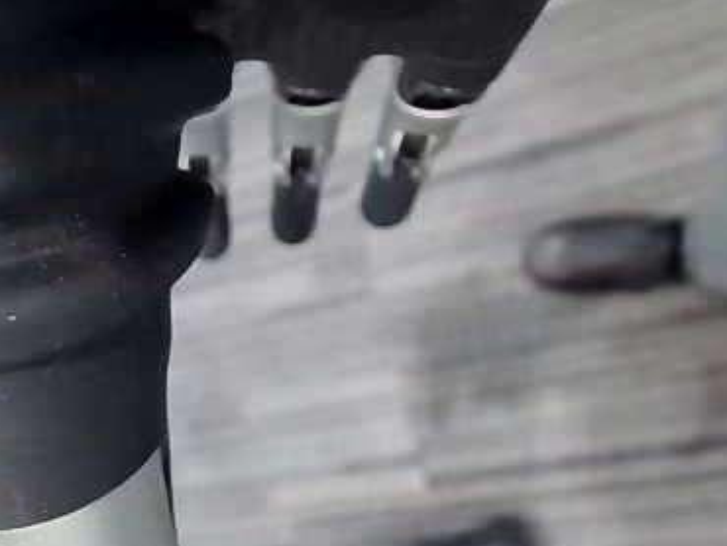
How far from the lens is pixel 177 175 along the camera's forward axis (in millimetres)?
68

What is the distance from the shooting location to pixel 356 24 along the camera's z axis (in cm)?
9.6

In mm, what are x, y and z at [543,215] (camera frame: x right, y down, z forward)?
(154, -50, 564)

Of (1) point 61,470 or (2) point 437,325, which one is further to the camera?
(2) point 437,325

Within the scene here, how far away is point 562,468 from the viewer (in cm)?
56.3

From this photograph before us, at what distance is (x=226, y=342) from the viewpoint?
1.916ft

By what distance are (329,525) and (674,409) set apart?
12.68 inches

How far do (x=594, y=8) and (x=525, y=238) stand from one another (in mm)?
200

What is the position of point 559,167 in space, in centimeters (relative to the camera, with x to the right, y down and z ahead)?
(16.5, -9.0, 56.2)

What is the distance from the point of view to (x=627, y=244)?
21.67 inches

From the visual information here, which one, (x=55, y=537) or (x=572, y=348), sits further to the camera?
(x=572, y=348)

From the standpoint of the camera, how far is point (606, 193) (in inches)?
22.04

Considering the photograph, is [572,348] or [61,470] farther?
[572,348]

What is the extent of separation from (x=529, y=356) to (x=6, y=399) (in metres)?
0.545

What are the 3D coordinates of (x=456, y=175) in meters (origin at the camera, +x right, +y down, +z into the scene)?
(0.081, -0.087, 0.569)

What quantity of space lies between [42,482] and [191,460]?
572mm

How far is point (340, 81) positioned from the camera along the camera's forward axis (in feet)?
0.395

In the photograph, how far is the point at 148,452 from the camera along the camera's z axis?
0.241ft

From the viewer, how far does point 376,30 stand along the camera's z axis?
0.323 feet

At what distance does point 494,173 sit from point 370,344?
0.624 feet

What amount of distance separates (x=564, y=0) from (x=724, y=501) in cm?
44.8
